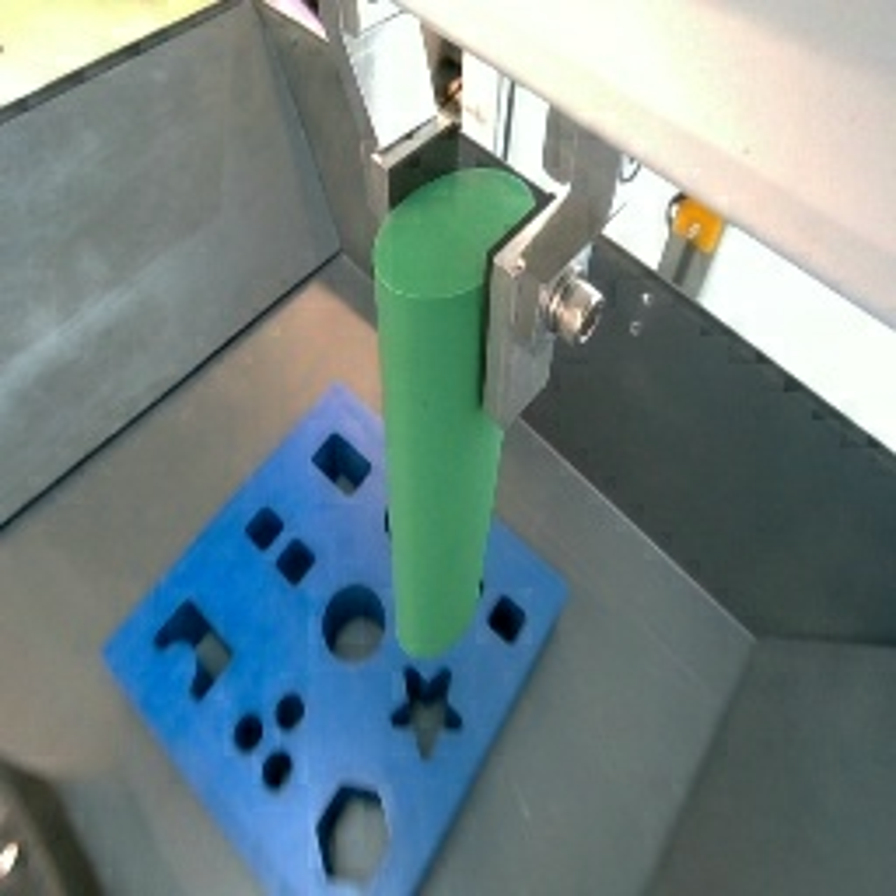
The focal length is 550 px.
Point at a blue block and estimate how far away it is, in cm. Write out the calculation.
Position in the image: (239, 659)
Edges: (192, 543), (472, 782)
Span in the image = sqrt((472 - 192)**2 + (782 - 543)**2) = 368 px
True span ~ 23.0 cm
Depth = focal length * true span / span in the image = 550 * 23.0 / 368 = 34.4 cm
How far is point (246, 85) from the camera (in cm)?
54.9
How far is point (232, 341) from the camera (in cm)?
54.4
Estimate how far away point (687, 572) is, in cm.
45.1
